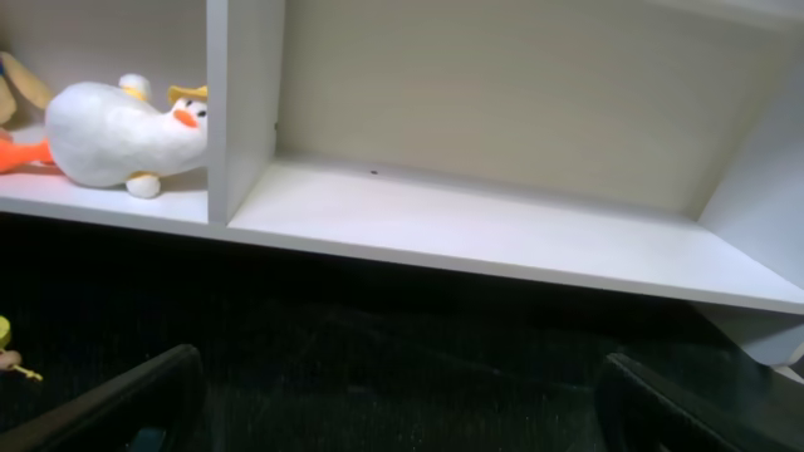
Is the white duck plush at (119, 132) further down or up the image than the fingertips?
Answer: In the image, the white duck plush at (119, 132) appears further up.
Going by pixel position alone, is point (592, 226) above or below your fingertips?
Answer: Point (592, 226) appears above the fingertips in the picture.
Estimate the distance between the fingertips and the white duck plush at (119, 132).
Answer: My estimate: 27.8 cm.
